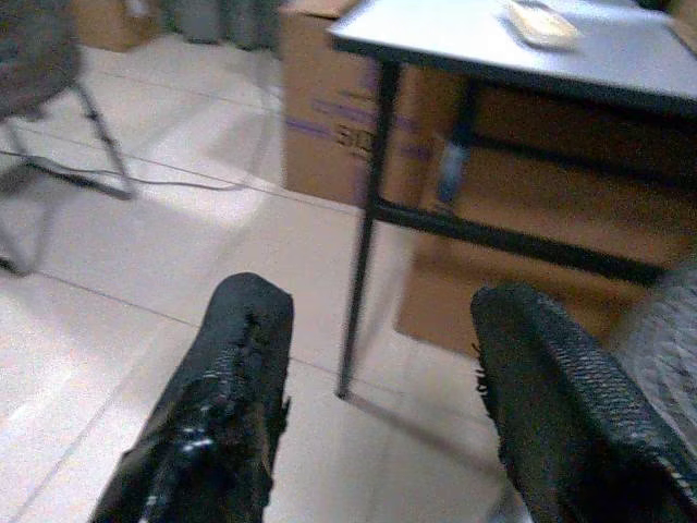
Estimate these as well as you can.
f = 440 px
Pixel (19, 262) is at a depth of 1099 mm.
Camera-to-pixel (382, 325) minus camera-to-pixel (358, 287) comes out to 339 mm.
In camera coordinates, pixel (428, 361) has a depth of 1002 mm.
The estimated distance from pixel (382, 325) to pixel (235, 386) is 1018 mm.
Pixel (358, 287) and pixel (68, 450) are 623 mm apart.
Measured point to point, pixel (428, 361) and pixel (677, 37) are 722 mm apart.
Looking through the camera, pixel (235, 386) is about 62 mm away.
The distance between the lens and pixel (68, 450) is 815 mm.
